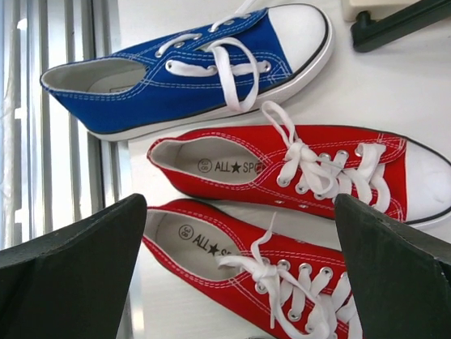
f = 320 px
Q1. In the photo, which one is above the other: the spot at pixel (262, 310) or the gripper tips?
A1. The gripper tips.

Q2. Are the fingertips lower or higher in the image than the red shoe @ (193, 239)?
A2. Higher.

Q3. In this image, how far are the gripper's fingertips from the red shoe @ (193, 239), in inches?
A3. 5.5 inches.

